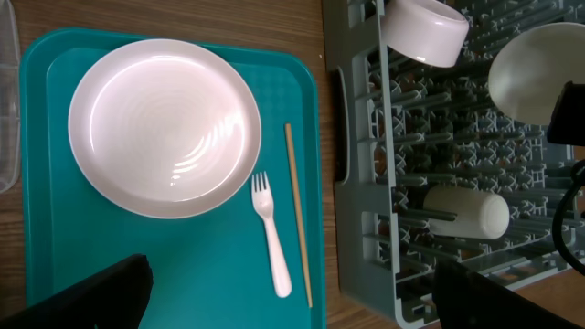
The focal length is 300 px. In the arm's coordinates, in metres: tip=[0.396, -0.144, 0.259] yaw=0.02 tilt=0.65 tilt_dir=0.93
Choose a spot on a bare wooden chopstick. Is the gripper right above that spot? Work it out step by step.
Bare wooden chopstick: pixel (287, 126)
Spot straight below the gripper: (194, 204)
Offset right in the image ≈ 0.111 m
Offset up in the image ≈ 0.095 m
Image right, in the arm's axes = (cos(yaw), sin(yaw)) = (cos(0.02), sin(0.02)) = (1.000, 0.020)
Image up, in the arm's axes = (-sin(yaw), cos(yaw)) = (-0.020, 1.000)
Move = offset right * image right + offset up * image up = 0.111 * (1.000, 0.020) + 0.095 * (-0.020, 1.000) = (0.109, 0.097) m
New position = tip + move = (0.396, -0.144) + (0.109, 0.097) = (0.505, -0.047) m
Distance to move = sqrt(0.109^2 + 0.097^2) = 0.146 m
Lined up (within 0.02 m)? 0.146 >= 0.02, so no
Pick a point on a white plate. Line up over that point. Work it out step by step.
White plate: pixel (165, 127)
Spot straight below the gripper: (194, 204)
Offset right in the image ≈ -0.030 m
Offset up in the image ≈ 0.083 m
Image right, in the arm's axes = (cos(yaw), sin(yaw)) = (cos(0.02), sin(0.02)) = (1.000, 0.020)
Image up, in the arm's axes = (-sin(yaw), cos(yaw)) = (-0.020, 1.000)
Move = offset right * image right + offset up * image up = -0.030 * (1.000, 0.020) + 0.083 * (-0.020, 1.000) = (-0.032, 0.082) m
New position = tip + move = (0.396, -0.144) + (-0.032, 0.082) = (0.364, -0.062) m
Distance to move = sqrt((-0.032)^2 + 0.082^2) = 0.088 m
Lined up before moving (within 0.02 m)? 0.088 >= 0.02, so no
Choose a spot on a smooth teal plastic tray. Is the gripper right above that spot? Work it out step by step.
Smooth teal plastic tray: pixel (206, 250)
Spot straight below the gripper: (194, 204)
Offset right in the image ≈ 0.016 m
Offset up in the image ≈ -0.054 m
Image right, in the arm's axes = (cos(yaw), sin(yaw)) = (cos(0.02), sin(0.02)) = (1.000, 0.020)
Image up, in the arm's axes = (-sin(yaw), cos(yaw)) = (-0.020, 1.000)
Move = offset right * image right + offset up * image up = 0.016 * (1.000, 0.020) + (-0.054) * (-0.020, 1.000) = (0.017, -0.054) m
New position = tip + move = (0.396, -0.144) + (0.017, -0.054) = (0.413, -0.198) m
Distance to move = sqrt(0.017^2 + (-0.054)^2) = 0.057 m
Lined up (within 0.02 m)? 0.057 >= 0.02, so no
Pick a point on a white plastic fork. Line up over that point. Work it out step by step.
White plastic fork: pixel (262, 201)
Spot straight below the gripper: (194, 204)
Offset right in the image ≈ 0.080 m
Offset up in the image ≈ 0.001 m
Image right, in the arm's axes = (cos(yaw), sin(yaw)) = (cos(0.02), sin(0.02)) = (1.000, 0.020)
Image up, in the arm's axes = (-sin(yaw), cos(yaw)) = (-0.020, 1.000)
Move = offset right * image right + offset up * image up = 0.080 * (1.000, 0.020) + 0.001 * (-0.020, 1.000) = (0.080, 0.003) m
New position = tip + move = (0.396, -0.144) + (0.080, 0.003) = (0.476, -0.141) m
Distance to move = sqrt(0.080^2 + 0.003^2) = 0.080 m
Lined up before moving (within 0.02 m)? 0.080 >= 0.02, so no
